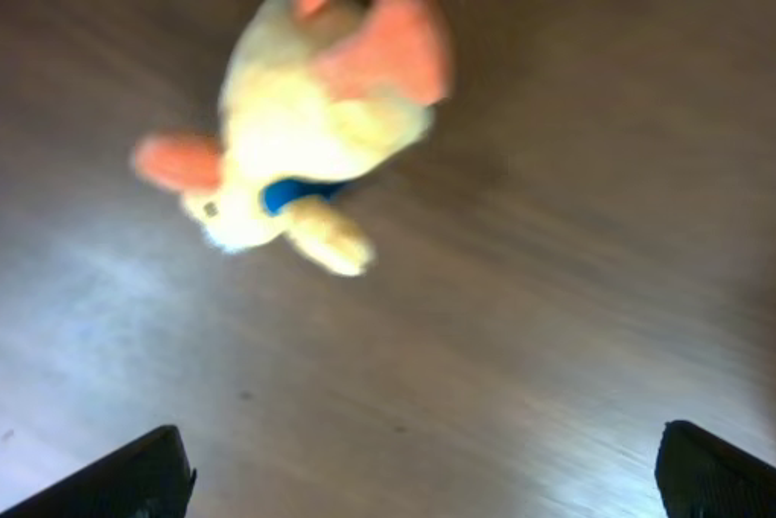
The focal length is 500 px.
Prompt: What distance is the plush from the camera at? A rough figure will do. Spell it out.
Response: Sixteen centimetres.

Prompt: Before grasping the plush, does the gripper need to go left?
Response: Yep.

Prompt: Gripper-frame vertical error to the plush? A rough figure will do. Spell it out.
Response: Up: six centimetres.

